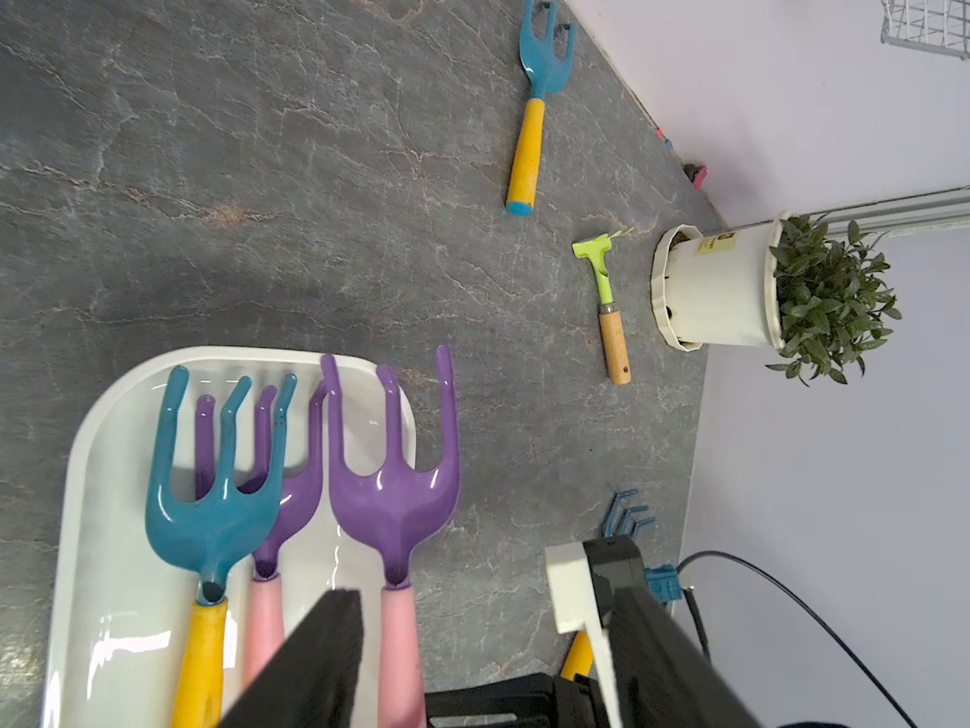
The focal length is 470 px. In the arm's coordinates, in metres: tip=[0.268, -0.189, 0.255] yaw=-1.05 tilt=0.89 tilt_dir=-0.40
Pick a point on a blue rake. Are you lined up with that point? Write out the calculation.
Blue rake: pixel (214, 507)
Where the gripper would land, going straight down: (478, 612)
Gap right in the image ~ 0.011 m (measured in the arm's xy plane; from this camera angle, the point appears left of the landing spot)
Gap up in the image ~ -0.028 m (measured in the arm's xy plane; from this camera angle, the point appears above the landing spot)
Image right, in the arm's axes = (cos(yaw), sin(yaw)) = (cos(-1.05), sin(-1.05)) = (0.498, -0.867)
Image up, in the arm's axes = (-sin(yaw), cos(yaw)) = (0.867, 0.498)
Move = gap right * image right + gap up * image up = 0.011 * (0.498, -0.867) + (-0.028) * (0.867, 0.498) = (-0.019, -0.023) m
Target = tip + move = (0.268, -0.189) + (-0.019, -0.023) = (0.249, -0.212) m
Length of the move = sqrt((-0.019)**2 + (-0.023)**2) = 0.030 m
Lined up (within 0.02 m)? 0.030 >= 0.02, so no
